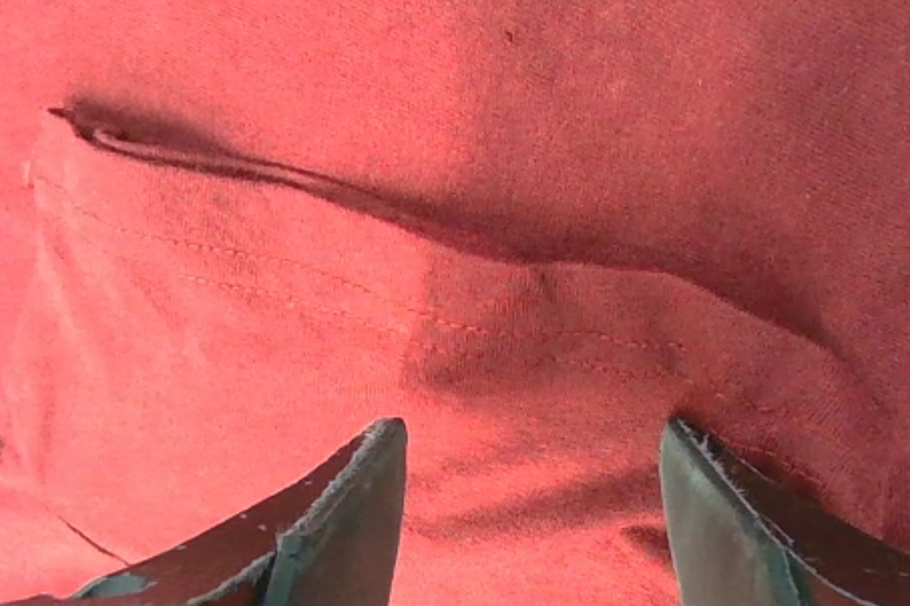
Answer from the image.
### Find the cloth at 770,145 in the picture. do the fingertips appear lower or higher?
lower

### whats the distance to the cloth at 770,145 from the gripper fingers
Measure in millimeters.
67

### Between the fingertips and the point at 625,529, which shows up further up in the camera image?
the fingertips

